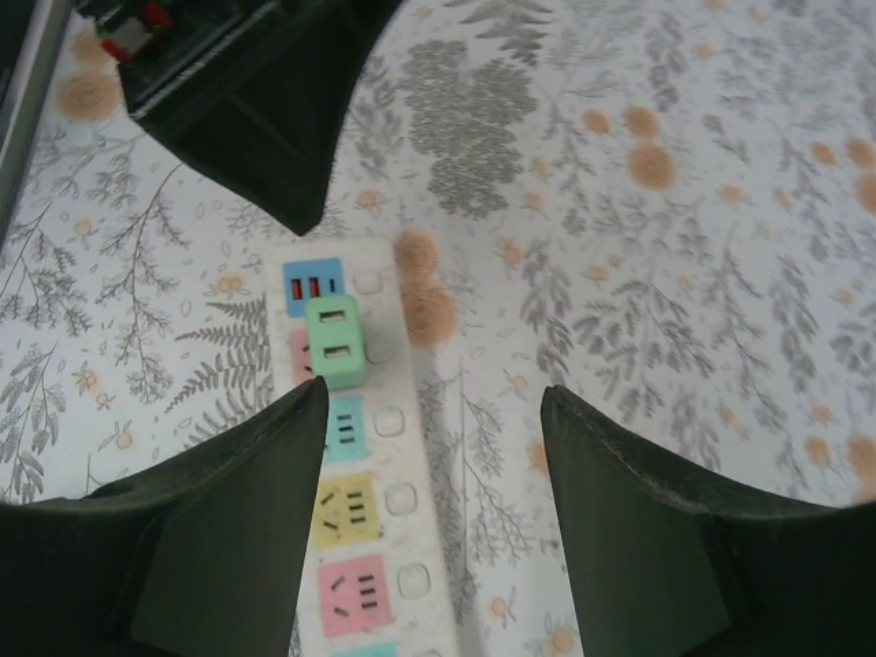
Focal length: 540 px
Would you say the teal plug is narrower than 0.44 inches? no
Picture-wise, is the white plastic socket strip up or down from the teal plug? down
